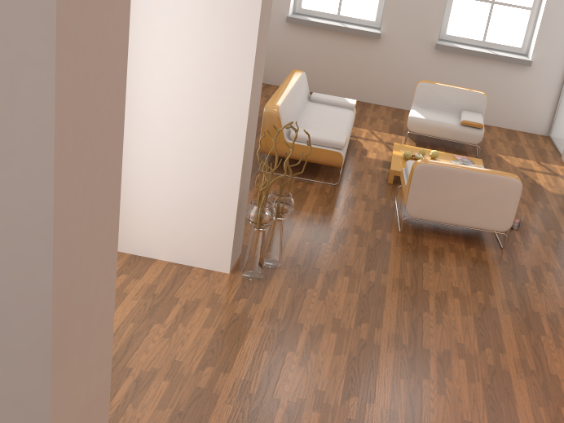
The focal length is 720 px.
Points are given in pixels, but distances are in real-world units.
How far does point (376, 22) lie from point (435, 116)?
2.30 meters

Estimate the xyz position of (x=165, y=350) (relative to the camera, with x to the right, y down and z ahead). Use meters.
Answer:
(-0.64, 0.77, 4.08)

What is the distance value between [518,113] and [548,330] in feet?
19.3

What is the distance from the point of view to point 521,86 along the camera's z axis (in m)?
9.92

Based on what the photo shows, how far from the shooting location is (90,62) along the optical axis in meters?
2.12

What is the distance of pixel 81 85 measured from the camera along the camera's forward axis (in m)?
2.09

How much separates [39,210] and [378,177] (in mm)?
5560

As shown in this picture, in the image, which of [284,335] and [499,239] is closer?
[284,335]

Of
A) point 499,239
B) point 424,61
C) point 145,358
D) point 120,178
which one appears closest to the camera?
point 120,178

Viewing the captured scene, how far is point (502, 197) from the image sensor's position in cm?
583

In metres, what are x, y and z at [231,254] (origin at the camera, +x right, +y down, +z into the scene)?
(-0.34, 0.29, 4.95)

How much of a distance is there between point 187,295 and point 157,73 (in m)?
1.41

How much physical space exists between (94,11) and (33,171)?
0.48 meters

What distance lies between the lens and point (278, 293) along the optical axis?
15.9 ft

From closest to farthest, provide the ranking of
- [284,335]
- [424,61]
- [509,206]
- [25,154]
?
1. [25,154]
2. [284,335]
3. [509,206]
4. [424,61]

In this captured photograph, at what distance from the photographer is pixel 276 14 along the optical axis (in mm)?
10201

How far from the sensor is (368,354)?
4282 mm

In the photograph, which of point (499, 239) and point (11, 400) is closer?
point (11, 400)

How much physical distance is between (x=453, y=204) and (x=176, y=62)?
2.62 meters

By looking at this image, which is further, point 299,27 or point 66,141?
point 299,27

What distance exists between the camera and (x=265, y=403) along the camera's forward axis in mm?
3738

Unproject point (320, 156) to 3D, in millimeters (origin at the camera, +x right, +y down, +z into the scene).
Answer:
(370, -526, 6861)

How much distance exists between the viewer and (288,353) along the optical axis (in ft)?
13.8
